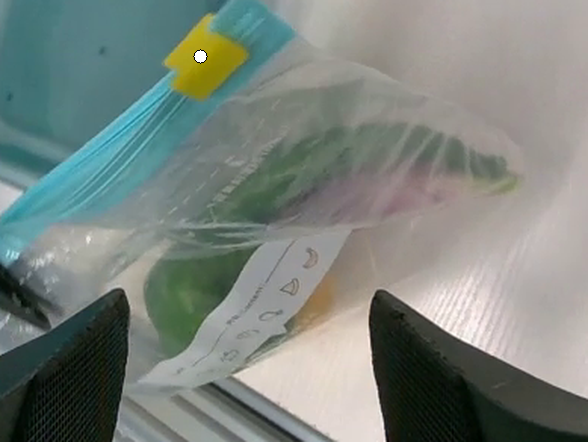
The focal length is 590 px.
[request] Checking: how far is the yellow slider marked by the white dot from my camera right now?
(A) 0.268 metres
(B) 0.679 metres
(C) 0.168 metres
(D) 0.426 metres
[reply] (C)
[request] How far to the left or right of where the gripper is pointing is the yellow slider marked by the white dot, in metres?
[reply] left: 0.013 metres
